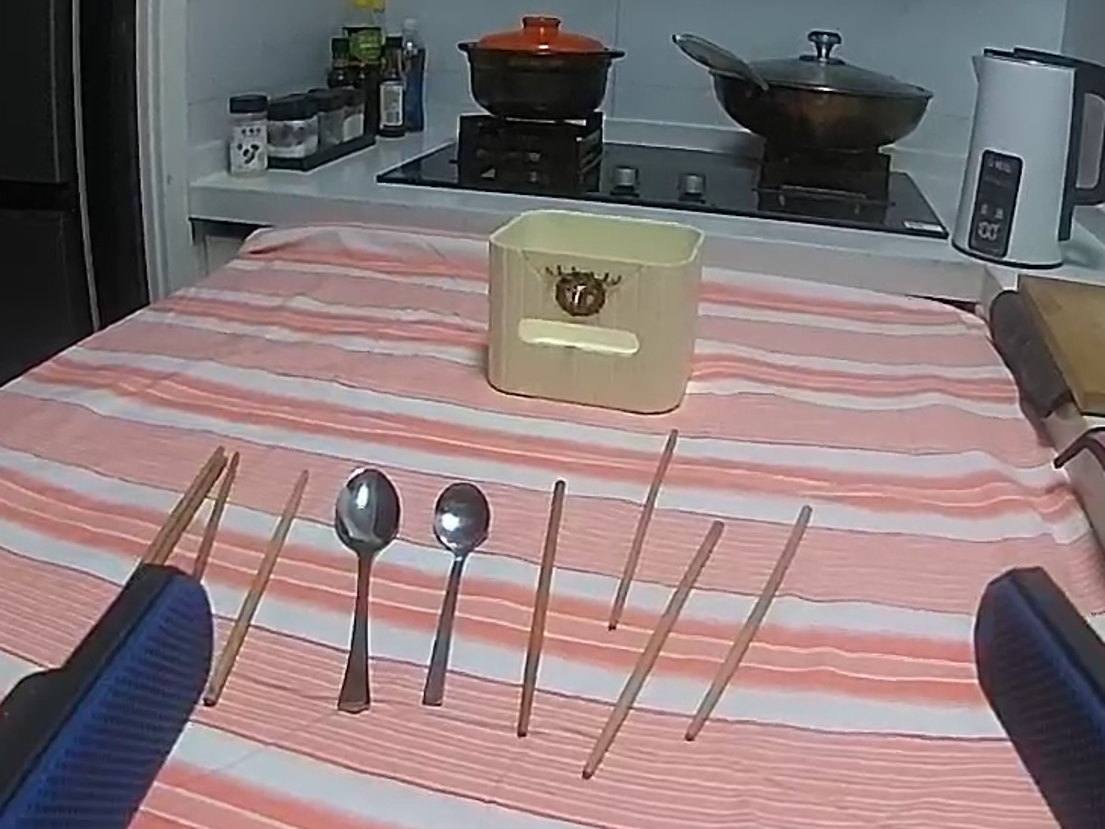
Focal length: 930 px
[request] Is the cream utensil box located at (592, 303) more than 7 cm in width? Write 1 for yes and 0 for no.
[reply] 1
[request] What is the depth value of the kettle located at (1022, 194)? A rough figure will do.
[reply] around 97 cm
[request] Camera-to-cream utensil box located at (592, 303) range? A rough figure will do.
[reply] around 72 cm
